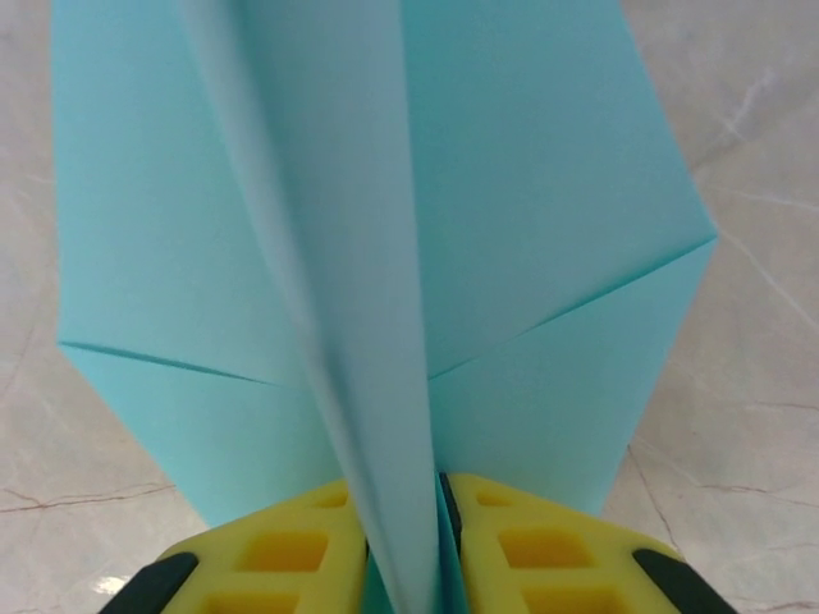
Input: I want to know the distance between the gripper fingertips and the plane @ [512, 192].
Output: 6 centimeters
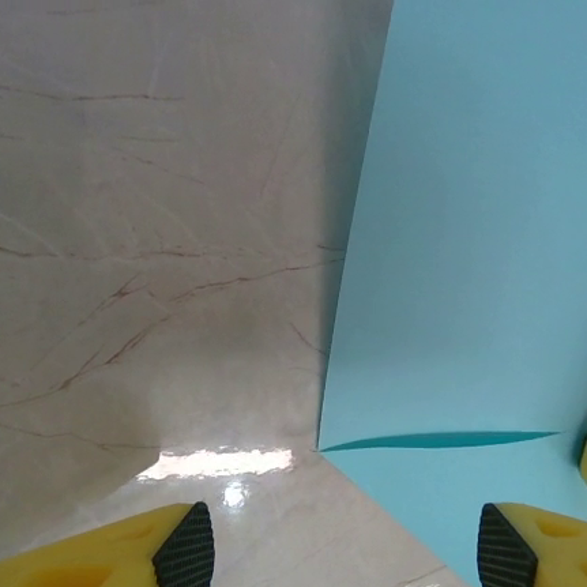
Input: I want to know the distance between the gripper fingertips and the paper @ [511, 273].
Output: 8 centimeters
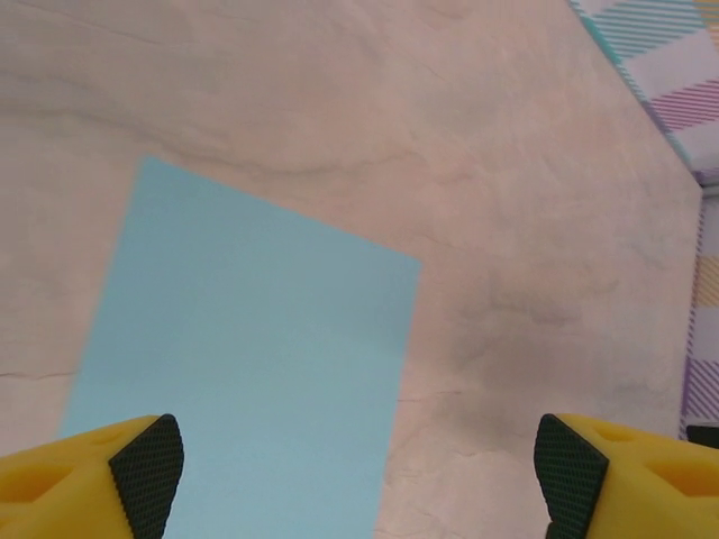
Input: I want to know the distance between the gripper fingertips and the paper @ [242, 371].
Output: 16 centimeters
